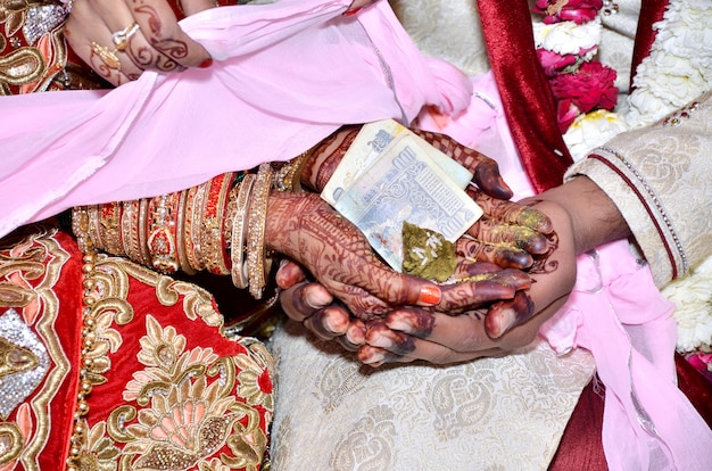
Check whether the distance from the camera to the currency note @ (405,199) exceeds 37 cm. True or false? True.
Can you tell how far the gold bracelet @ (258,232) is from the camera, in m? 0.663
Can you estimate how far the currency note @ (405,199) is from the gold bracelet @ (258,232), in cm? 9.0
